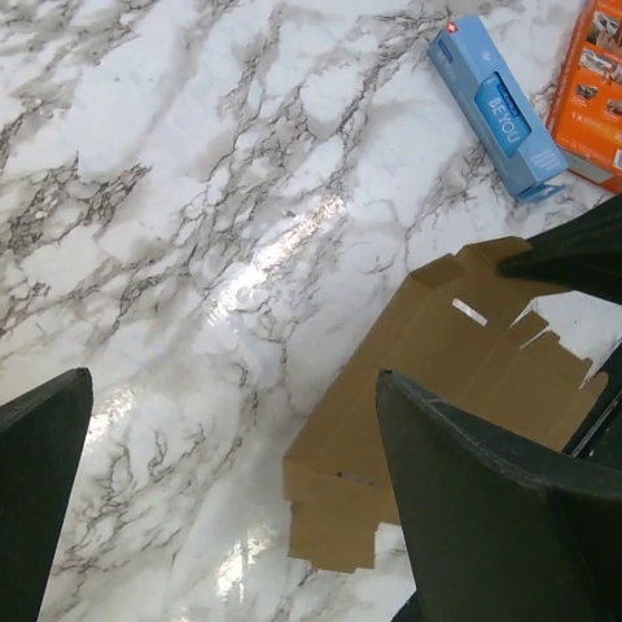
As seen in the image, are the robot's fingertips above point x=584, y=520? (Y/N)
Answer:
Y.
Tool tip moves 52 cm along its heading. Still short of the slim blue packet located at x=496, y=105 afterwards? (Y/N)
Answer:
N.
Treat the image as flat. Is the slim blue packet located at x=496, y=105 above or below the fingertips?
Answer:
The slim blue packet located at x=496, y=105 appears above the fingertips in the image.
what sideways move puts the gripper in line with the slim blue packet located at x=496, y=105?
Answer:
Should be 21.7 cm right.
